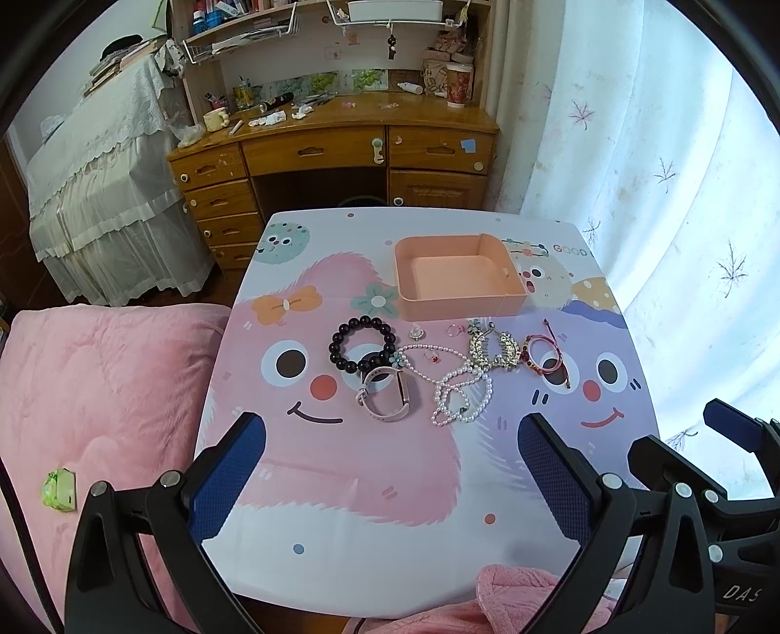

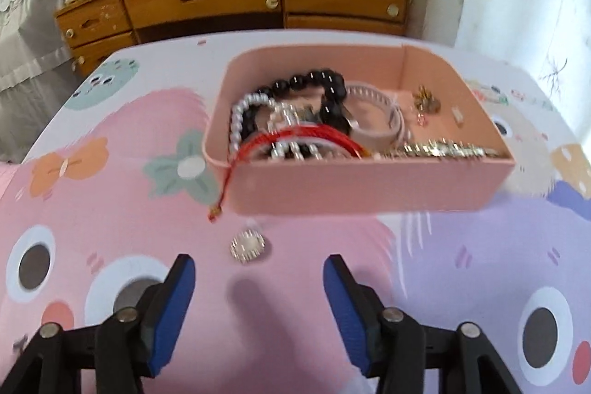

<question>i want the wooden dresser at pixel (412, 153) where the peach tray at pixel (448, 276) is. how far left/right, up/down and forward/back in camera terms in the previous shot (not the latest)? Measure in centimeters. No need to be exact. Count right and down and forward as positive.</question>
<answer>[+2, +47, -36]</answer>
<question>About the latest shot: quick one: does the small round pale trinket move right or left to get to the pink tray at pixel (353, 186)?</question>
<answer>right</answer>
